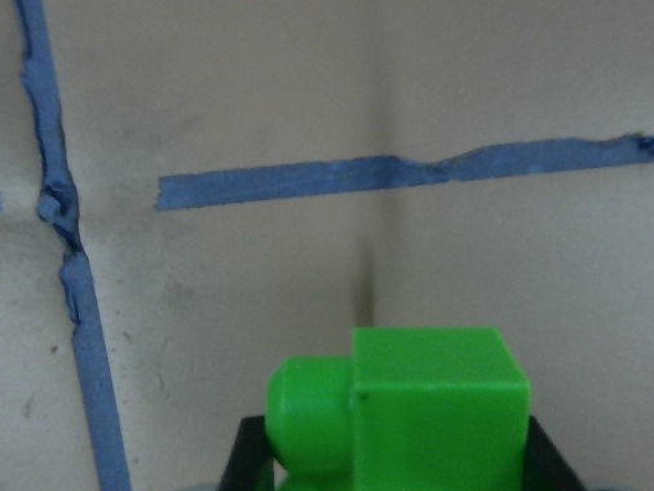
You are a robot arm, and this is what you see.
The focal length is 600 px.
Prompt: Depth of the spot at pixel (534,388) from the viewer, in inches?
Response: 7.9 inches

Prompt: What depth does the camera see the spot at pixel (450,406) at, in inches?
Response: 5.2 inches

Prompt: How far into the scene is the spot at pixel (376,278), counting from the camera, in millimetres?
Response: 191 millimetres

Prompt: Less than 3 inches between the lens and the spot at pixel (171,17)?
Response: no

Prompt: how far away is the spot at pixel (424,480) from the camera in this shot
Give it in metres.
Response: 0.138 metres

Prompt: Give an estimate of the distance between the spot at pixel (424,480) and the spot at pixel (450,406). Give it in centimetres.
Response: 1.9 centimetres

